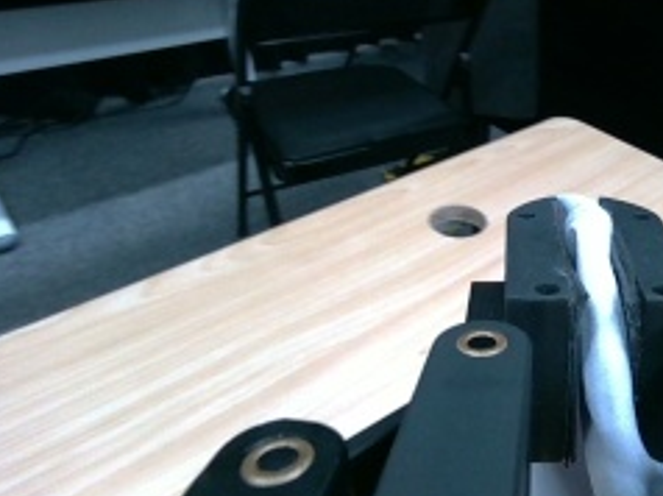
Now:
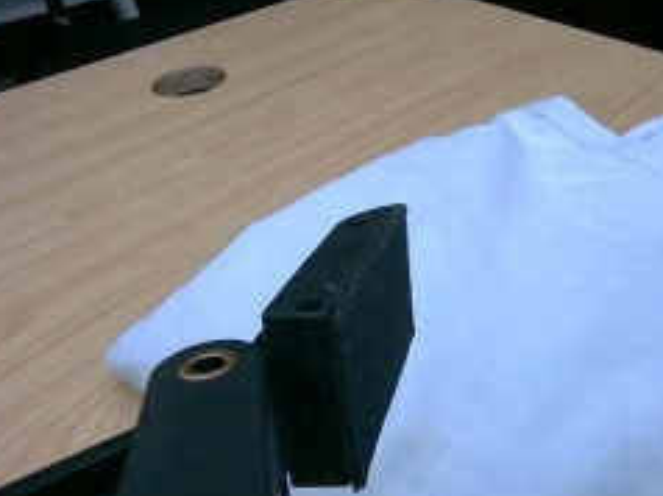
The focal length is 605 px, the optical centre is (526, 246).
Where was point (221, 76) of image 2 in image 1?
[481, 218]
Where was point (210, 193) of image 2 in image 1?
hidden
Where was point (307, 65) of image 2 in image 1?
hidden
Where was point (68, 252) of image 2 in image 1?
hidden
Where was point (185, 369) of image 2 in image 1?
on the gripper
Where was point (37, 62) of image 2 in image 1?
[147, 83]
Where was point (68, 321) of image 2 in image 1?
hidden
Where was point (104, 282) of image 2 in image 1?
hidden
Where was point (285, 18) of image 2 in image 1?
[509, 158]
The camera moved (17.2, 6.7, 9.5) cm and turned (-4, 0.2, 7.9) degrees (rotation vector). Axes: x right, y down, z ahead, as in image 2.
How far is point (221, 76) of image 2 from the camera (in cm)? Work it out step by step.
Same point in image 1: (481, 218)
Lens distortion: small
Without the rotation = (481, 218) rotated by (4, -0.2, -7.9) degrees = (472, 182)
Parallax in x = 472 - 221 = 251 px
Pixels from centre = 472 - 526 = -54 px
Depth = (focal length · move right - pixels from centre · move ahead) / parallax = (605 · 17.2 - (-54) · 9.5) / 251 = (10406 - (-513)) / 251 = 10919 / 251 = 43.5 cm
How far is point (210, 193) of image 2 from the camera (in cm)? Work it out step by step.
Same point in image 1: hidden, so can't triangulate
Depth by eye ≈ 32.2 cm
